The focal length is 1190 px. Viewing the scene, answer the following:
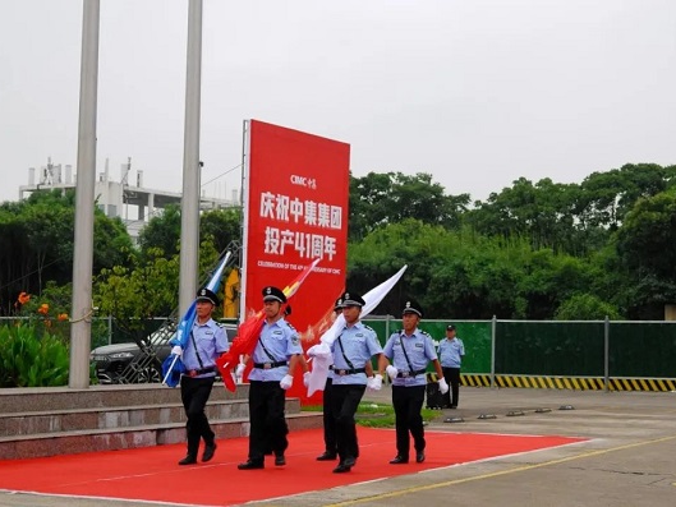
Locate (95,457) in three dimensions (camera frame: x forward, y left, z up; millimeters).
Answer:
(14430, 2928, -2466)

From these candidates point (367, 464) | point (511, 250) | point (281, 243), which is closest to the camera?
point (367, 464)

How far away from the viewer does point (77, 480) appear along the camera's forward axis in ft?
39.3

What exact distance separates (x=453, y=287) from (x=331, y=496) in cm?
4530

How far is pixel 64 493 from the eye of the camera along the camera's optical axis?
36.0ft

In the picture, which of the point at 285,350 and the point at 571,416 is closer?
the point at 285,350

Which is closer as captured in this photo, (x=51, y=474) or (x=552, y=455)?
(x=51, y=474)

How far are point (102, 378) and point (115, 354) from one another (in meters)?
1.20

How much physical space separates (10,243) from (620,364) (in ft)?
68.3

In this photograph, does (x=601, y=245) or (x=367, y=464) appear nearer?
(x=367, y=464)

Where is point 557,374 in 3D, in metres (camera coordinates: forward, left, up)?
(35.48, -6.54, -3.61)

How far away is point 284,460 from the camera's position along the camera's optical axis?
13.7 metres

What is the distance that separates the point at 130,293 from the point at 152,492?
790 inches

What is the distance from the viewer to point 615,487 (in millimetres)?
11908

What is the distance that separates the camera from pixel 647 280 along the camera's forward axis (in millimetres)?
51176

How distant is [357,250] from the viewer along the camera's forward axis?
62057mm

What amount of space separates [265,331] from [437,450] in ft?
11.8

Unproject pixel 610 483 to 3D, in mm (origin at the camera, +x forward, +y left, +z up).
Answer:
(12197, -2784, -2353)

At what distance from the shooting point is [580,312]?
4951 centimetres

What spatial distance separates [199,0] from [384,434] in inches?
305

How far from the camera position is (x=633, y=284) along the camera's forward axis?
172 feet

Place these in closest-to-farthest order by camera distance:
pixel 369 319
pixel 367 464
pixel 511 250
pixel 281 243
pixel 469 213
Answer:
1. pixel 367 464
2. pixel 281 243
3. pixel 369 319
4. pixel 511 250
5. pixel 469 213

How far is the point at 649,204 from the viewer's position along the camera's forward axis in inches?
2022
